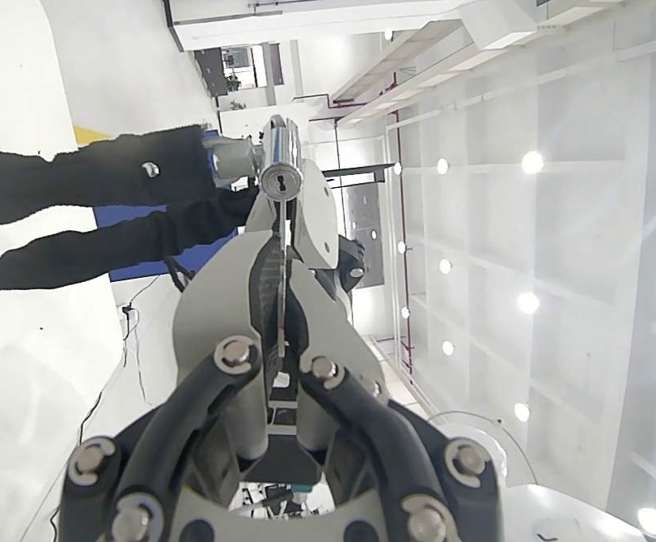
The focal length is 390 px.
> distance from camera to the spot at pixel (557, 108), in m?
3.50
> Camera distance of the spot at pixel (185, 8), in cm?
402
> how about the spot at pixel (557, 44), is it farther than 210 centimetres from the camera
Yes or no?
yes
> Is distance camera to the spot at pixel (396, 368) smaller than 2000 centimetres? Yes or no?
yes
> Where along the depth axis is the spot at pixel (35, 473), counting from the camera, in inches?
14
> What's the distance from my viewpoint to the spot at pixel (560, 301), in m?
3.74
